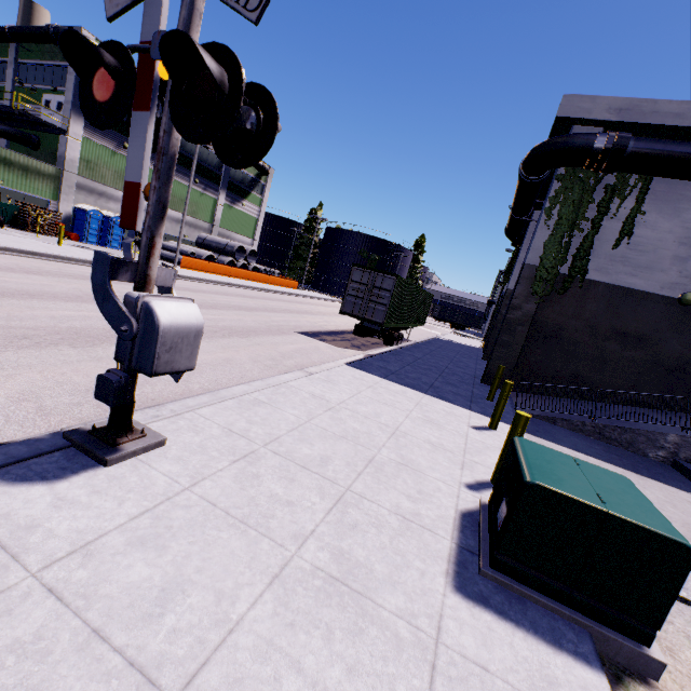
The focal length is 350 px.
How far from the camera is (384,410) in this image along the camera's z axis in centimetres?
732

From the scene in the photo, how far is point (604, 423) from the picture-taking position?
10078mm

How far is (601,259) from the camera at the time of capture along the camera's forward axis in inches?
501

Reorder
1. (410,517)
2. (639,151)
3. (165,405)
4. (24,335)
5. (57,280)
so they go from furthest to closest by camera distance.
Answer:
(57,280) > (639,151) > (24,335) > (165,405) > (410,517)

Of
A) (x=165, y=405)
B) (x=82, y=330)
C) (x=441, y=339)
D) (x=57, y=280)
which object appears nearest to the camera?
(x=165, y=405)

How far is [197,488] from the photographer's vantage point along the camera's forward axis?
3422 millimetres

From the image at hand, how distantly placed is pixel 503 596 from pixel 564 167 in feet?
47.3

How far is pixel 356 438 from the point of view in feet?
18.3

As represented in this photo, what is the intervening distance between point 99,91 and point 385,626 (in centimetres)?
512

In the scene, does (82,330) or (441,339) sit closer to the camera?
(82,330)

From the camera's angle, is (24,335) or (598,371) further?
(598,371)

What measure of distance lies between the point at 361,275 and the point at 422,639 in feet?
46.7

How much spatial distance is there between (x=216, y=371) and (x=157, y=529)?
5.04 meters

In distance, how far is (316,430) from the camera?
5477 millimetres

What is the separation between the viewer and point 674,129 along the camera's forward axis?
11156mm

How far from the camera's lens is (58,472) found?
313cm

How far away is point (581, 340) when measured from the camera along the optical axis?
43.0ft

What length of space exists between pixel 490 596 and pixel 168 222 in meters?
41.6

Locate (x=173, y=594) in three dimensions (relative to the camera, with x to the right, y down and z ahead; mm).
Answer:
(-1169, 1690, 2346)

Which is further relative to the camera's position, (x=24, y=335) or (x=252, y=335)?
(x=252, y=335)

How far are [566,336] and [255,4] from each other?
14.2 metres

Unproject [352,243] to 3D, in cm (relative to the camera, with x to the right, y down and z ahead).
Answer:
(128, -1867, 6322)

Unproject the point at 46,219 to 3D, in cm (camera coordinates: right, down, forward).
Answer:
(-2166, -912, 2506)
